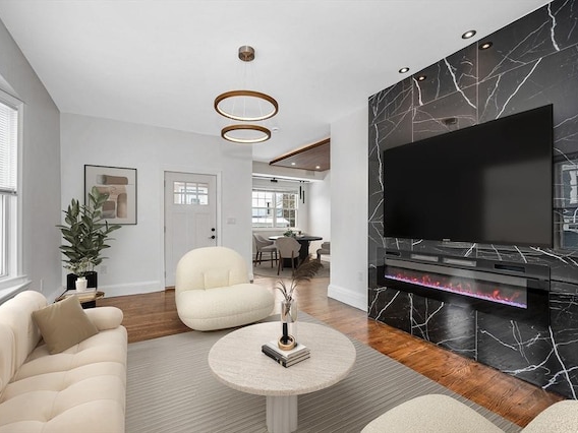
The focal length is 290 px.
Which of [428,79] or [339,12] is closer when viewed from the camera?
[339,12]

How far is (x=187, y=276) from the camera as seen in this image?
10.8 ft

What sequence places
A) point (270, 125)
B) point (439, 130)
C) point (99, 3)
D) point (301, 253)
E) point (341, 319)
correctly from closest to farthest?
point (99, 3) → point (439, 130) → point (341, 319) → point (270, 125) → point (301, 253)

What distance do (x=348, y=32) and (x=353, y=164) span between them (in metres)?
1.97

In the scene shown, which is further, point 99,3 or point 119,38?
point 119,38

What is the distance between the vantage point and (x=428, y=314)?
9.81 ft

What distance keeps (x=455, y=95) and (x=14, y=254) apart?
4.48 meters

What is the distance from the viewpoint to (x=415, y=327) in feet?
10.3

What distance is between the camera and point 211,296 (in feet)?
10.0

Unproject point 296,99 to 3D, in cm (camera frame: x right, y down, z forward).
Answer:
(9, -155, 384)

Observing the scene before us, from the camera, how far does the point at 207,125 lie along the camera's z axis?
480cm

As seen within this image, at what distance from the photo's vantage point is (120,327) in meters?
2.22

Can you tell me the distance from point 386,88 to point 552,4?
155 centimetres

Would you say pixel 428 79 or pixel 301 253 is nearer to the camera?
pixel 428 79

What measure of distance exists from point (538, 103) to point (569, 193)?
2.35ft

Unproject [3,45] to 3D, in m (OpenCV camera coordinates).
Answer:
(-2.30, -1.38, 2.22)

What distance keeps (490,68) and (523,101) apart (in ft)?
1.44

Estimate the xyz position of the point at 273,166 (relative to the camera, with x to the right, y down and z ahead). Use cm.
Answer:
(-46, -141, 809)

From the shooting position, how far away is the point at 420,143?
310cm

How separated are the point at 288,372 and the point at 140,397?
112 cm

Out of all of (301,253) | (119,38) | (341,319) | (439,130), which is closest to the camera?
(119,38)

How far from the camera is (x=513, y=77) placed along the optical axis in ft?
8.02

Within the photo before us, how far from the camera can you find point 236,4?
2112mm
